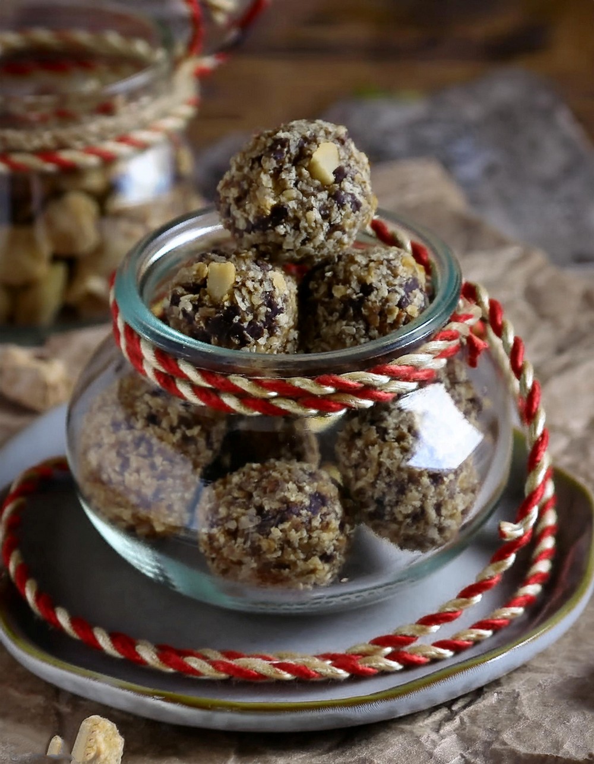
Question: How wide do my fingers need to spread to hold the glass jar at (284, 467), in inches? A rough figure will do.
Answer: 4 in

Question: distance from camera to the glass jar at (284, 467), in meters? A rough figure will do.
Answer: Estimated at 0.38 m.

